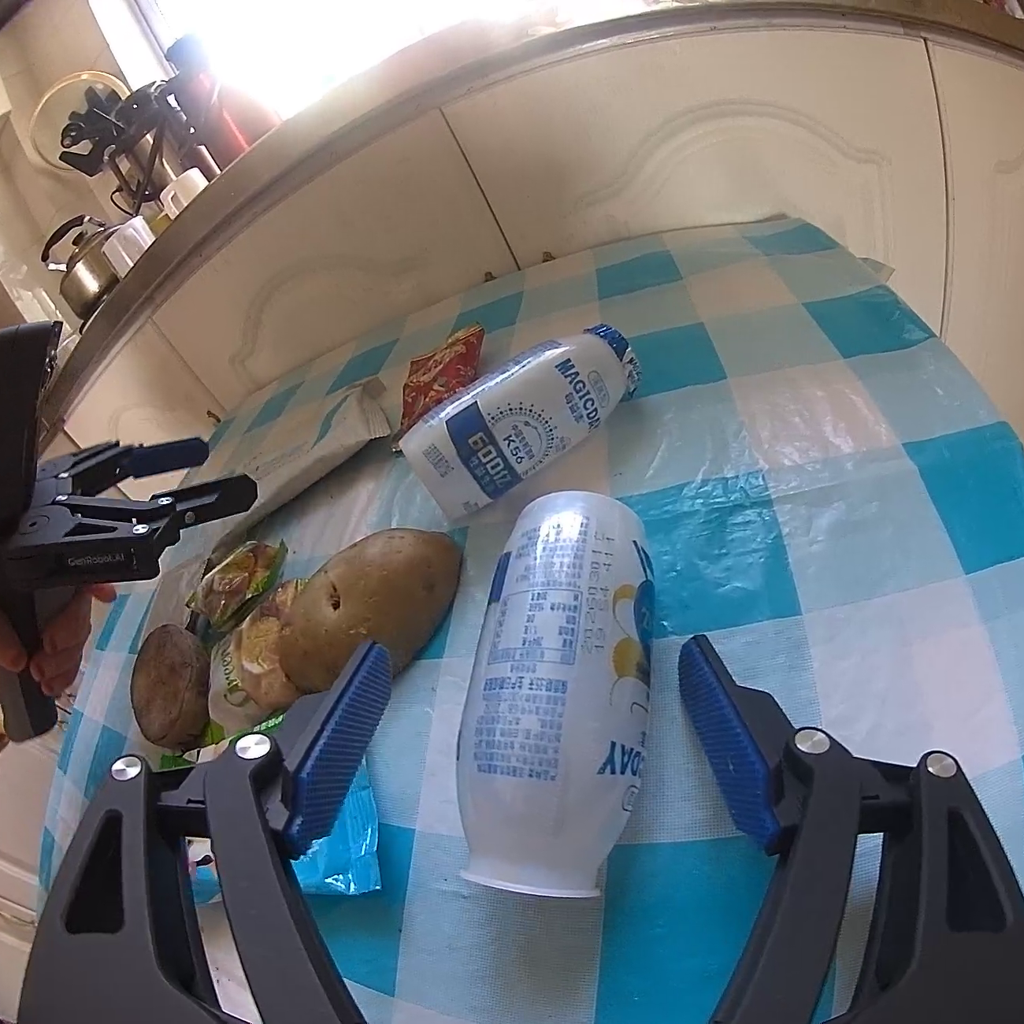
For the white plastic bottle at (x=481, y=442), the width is 0.040 m.
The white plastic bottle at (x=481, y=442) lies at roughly 0.165 m from the camera.
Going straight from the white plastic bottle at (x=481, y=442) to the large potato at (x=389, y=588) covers 0.059 m.
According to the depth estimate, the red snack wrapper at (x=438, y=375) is 0.248 m from the camera.
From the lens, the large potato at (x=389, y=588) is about 0.155 m away.
